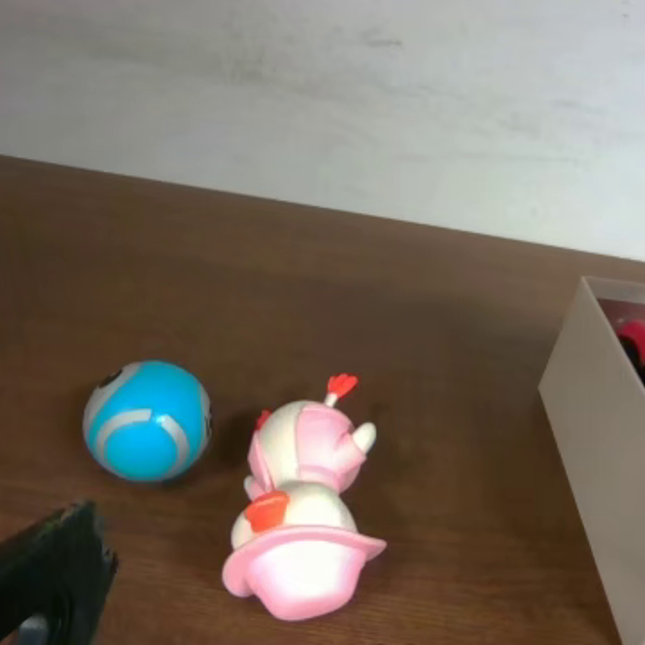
Prompt: To reach the pink-and-white toy starting at the blue ball, which would be the wrong way to move in the image, left or right?
Response: Left

Prompt: Taking horizontal pixel position as a number rising toward the right, does the pink-and-white toy score lower than the blue ball?
Response: No

Prompt: Tearing strips off a print of this image starting at its top, which of the blue ball or the pink-and-white toy is torn away first?
Response: The blue ball

